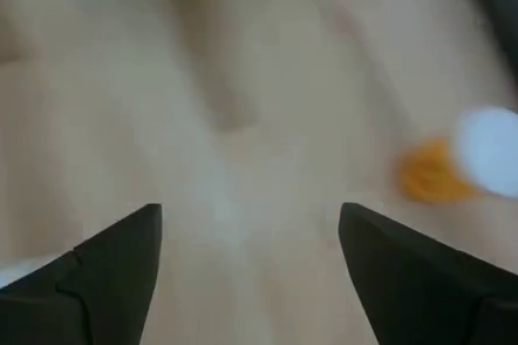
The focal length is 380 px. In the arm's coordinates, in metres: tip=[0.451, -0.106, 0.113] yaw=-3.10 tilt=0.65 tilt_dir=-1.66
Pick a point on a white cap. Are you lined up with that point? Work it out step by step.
White cap: at (504, 151)
Spot straight below the gripper: (213, 240)
Gap right in the image ≈ 0.143 m
Gap up in the image ≈ 0.041 m
Image right, in the arm's axes = (cos(yaw), sin(yaw)) = (cos(-3.10), sin(-3.10)) = (-0.999, -0.042)
Image up, in the arm's axes = (-sin(yaw), cos(yaw)) = (0.042, -0.999)
Move = gap right × image right + gap up × image up = 0.143 × (-0.999, -0.042) + 0.041 × (0.042, -0.999) = (-0.141, -0.047) m
Goal = tip + move = (0.451, -0.106) + (-0.141, -0.047) = (0.310, -0.153) m
Length of the move = √((-0.141)² + (-0.047)²) = 0.149 m
Lined up (within 0.02 m)? 0.149 ≥ 0.02, so no
